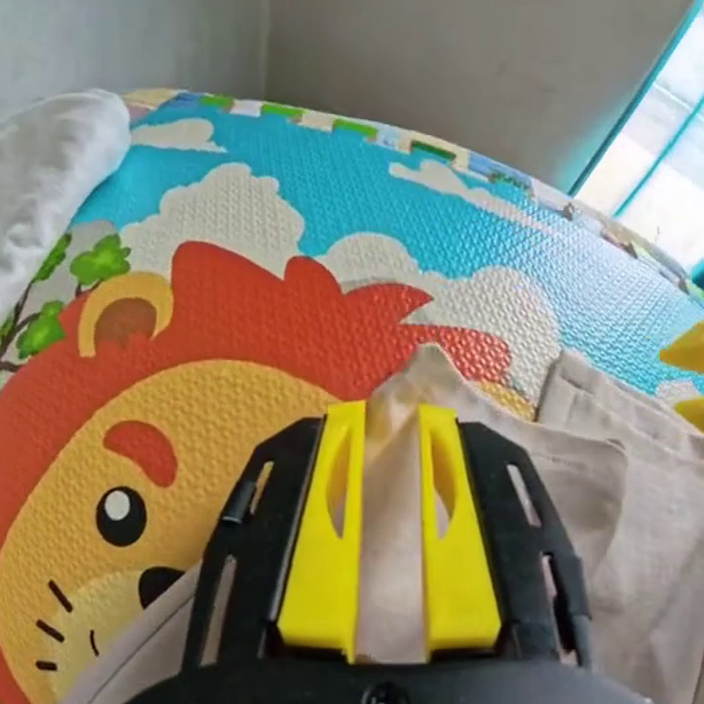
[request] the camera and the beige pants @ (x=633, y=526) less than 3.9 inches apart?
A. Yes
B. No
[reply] B. No
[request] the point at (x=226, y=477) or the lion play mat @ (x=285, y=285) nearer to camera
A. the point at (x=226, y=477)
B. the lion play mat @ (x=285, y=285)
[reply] A. the point at (x=226, y=477)
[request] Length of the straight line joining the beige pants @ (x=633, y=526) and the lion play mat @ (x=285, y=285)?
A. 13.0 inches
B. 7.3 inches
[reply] A. 13.0 inches
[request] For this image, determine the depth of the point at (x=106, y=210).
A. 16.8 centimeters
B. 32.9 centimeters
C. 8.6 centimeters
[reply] B. 32.9 centimeters
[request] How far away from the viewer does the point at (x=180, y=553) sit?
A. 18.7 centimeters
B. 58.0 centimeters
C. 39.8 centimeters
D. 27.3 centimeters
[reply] A. 18.7 centimeters
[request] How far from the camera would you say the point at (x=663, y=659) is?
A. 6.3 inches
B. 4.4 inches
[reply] A. 6.3 inches
